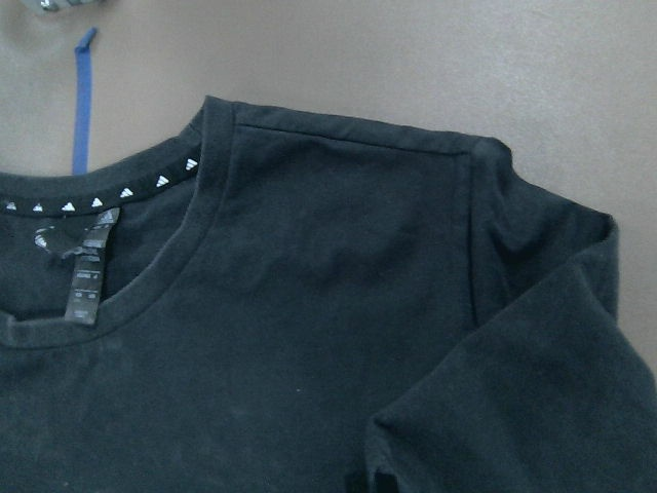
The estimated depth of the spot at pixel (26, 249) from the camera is 26.4 centimetres.
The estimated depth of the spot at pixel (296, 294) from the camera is 22.9 centimetres.
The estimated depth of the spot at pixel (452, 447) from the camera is 18.9 centimetres.
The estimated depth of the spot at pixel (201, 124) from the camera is 25.4 centimetres.
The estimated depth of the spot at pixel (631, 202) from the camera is 20.7 centimetres.
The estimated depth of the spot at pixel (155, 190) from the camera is 25.5 centimetres.
